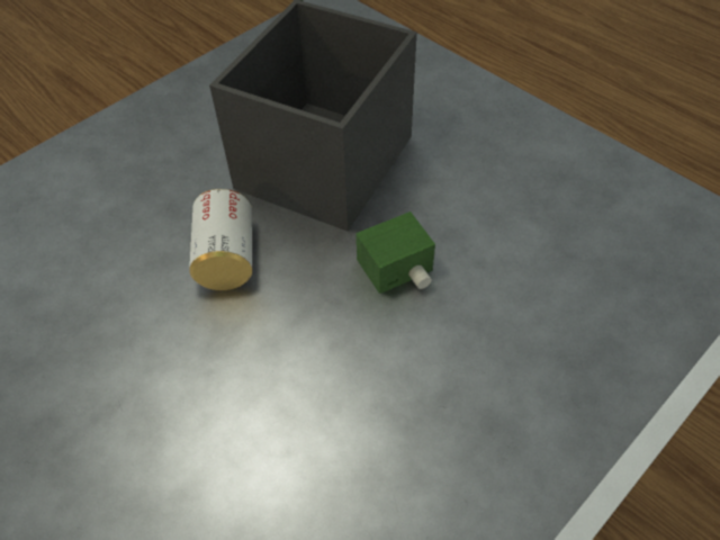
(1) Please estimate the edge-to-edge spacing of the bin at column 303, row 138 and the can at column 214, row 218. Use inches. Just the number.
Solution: 1.7
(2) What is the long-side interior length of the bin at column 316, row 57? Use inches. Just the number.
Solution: 7.5
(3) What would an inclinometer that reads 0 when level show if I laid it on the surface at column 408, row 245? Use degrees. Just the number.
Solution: 0
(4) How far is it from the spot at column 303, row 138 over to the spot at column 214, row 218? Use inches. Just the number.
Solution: 5.7
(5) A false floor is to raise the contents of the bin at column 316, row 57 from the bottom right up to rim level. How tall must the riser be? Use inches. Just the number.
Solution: 6.6
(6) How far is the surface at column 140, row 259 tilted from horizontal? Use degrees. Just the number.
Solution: 0
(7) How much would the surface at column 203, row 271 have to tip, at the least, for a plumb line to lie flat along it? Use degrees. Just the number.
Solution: 0
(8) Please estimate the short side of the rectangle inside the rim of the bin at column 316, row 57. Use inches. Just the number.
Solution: 6.5
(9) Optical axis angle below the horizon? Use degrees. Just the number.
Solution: 52
